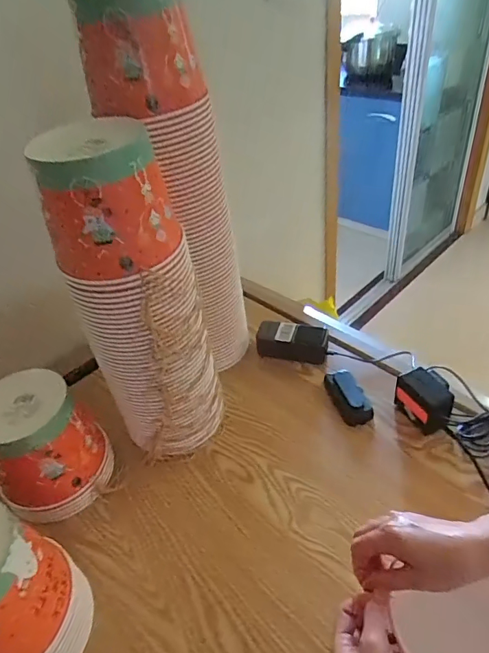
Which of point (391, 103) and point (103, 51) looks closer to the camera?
point (103, 51)

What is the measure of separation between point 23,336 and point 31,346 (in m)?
0.024

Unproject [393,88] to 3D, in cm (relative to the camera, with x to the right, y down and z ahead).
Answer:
(70.2, -111.8, 214.2)

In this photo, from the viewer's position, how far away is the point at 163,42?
1.742 ft

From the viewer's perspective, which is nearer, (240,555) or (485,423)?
(240,555)

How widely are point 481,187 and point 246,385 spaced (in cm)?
211.6

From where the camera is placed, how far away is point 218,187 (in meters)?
0.655

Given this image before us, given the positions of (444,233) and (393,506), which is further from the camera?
(444,233)

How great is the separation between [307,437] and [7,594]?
44.7cm

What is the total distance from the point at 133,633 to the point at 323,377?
47.2 centimetres

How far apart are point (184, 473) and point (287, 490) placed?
0.159 m

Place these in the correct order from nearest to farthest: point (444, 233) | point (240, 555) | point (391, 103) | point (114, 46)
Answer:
point (114, 46)
point (240, 555)
point (391, 103)
point (444, 233)

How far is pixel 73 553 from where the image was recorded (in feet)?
2.028

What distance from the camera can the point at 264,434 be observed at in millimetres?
744

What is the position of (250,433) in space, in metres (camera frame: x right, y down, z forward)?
(0.010, 0.175, 0.748)

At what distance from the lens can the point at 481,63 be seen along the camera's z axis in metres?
2.021

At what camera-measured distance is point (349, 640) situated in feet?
1.316

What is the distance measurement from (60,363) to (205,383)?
1.226 feet

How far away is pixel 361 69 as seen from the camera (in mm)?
2276

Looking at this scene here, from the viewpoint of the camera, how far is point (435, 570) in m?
0.393

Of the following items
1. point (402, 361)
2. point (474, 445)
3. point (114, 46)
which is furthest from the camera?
point (402, 361)

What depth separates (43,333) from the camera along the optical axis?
0.874 m

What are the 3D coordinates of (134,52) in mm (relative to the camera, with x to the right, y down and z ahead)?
(-127, -316, 527)
